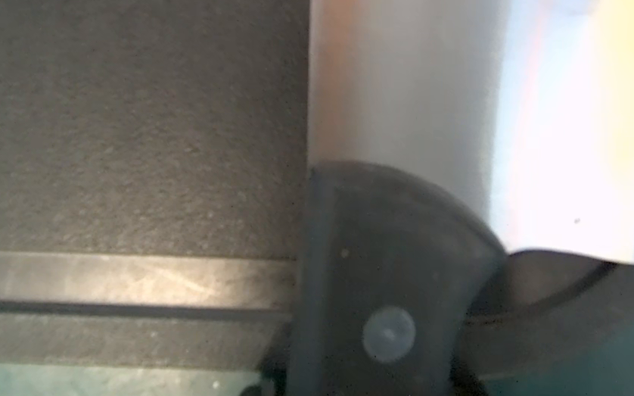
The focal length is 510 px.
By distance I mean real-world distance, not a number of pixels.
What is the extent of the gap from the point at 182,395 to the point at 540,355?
68 millimetres

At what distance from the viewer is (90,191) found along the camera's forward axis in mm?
95

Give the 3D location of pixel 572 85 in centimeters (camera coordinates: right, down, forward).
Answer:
(4.2, -1.7, 7.9)

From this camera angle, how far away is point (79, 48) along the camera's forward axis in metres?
0.09

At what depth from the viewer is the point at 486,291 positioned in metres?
0.09

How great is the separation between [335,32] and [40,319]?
7.4cm

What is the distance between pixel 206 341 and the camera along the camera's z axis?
0.10 meters

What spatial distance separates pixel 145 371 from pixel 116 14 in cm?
6.2

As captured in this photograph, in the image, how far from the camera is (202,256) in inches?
3.79

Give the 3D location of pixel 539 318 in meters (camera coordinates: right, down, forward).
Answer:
(0.041, 0.020, 0.092)

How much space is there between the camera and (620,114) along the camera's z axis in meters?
0.08

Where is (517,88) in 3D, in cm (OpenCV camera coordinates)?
(3.3, -1.7, 7.9)

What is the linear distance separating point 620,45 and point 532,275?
0.04 metres

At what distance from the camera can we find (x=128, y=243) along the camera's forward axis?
0.10m

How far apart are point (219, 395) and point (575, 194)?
0.07 m

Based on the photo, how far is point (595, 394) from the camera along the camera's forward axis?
9.8cm

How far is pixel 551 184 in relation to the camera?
83 millimetres
